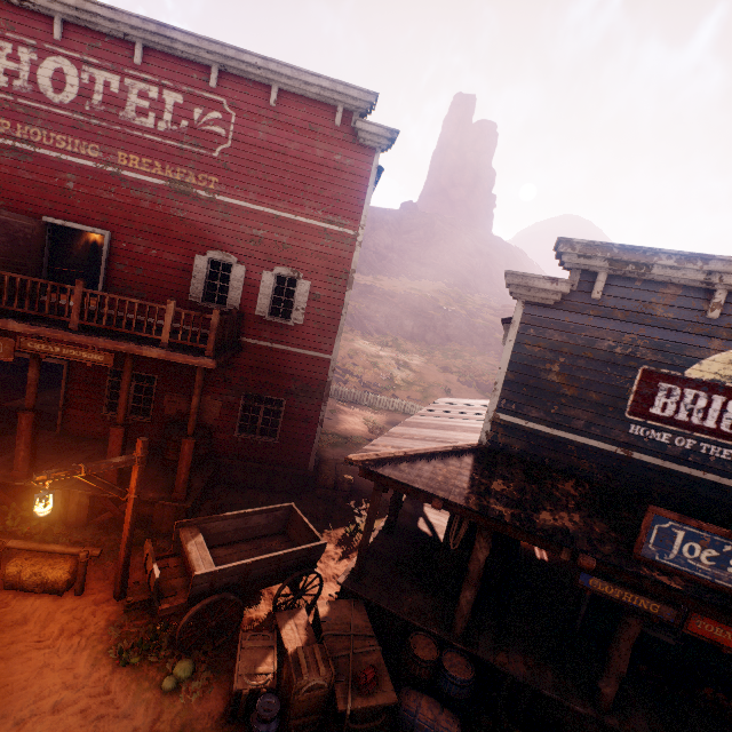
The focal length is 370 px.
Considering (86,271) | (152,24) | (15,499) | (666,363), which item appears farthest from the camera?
(86,271)

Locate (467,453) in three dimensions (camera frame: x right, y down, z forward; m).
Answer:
(2.21, 1.91, 8.00)

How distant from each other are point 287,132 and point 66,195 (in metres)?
6.51

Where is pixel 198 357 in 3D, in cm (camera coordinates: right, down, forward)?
(-383, -20, 838)

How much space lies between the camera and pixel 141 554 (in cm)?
861

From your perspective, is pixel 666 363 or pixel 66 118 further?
pixel 66 118

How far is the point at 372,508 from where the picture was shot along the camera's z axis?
299 inches

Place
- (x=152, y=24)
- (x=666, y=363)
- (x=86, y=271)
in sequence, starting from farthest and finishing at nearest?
(x=86, y=271)
(x=152, y=24)
(x=666, y=363)

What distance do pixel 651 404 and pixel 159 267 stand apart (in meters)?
12.9

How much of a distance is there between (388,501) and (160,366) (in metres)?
9.02

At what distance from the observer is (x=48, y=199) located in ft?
33.8

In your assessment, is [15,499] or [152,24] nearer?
[15,499]

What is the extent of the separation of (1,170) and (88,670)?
40.7 feet

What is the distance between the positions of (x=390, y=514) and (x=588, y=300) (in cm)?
699

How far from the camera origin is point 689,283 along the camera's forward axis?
22.3 ft

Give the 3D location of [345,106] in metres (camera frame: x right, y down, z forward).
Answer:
(-0.59, -7.66, 10.82)

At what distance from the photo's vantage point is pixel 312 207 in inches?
443

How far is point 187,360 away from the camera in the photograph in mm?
8352

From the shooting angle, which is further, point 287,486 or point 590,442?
point 287,486

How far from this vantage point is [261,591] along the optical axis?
830 centimetres

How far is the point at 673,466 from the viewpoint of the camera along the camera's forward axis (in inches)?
279

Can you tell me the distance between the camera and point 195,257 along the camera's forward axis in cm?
1100

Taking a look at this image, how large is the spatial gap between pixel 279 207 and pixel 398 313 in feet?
128
